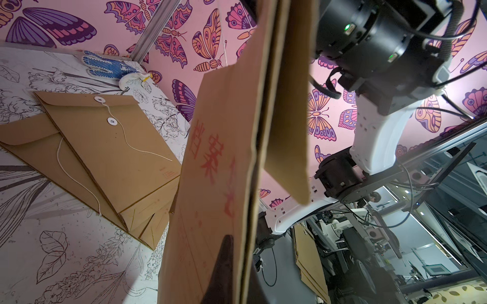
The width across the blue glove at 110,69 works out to 6.3 cm.
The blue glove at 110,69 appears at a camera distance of 55.9 cm.
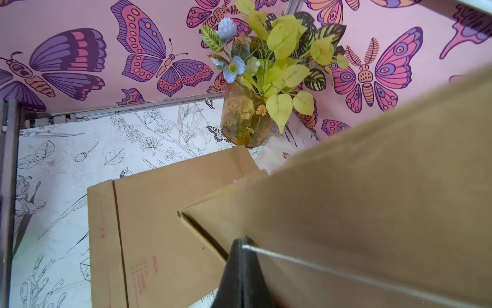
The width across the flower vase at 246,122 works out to 13.7 cm.
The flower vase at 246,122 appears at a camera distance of 41.7 cm.
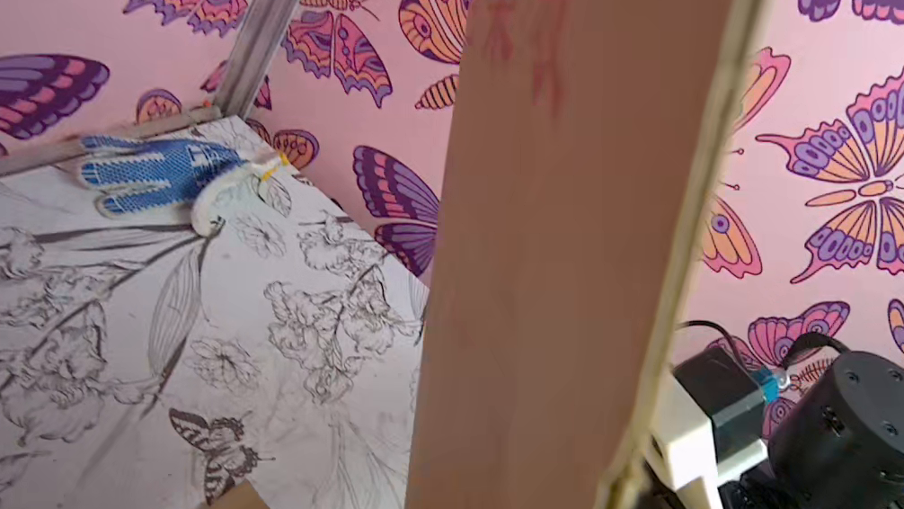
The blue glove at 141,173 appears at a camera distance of 60.8 cm.
